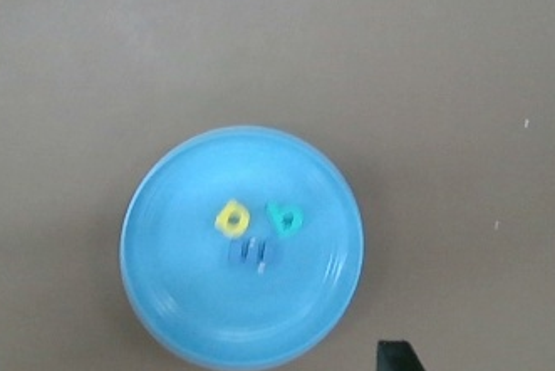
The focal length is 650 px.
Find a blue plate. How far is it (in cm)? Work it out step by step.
Location: (243, 282)
Edges: (121, 248), (363, 248)
Apparent span = 363 - 121 = 242 px
Physical span: about 19.8 cm
Distance = focal length * physical span / apparent span = 650 * 19.8 / 242 = 53.2 cm
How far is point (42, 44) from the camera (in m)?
0.534
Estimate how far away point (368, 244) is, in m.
0.561
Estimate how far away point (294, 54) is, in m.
0.551
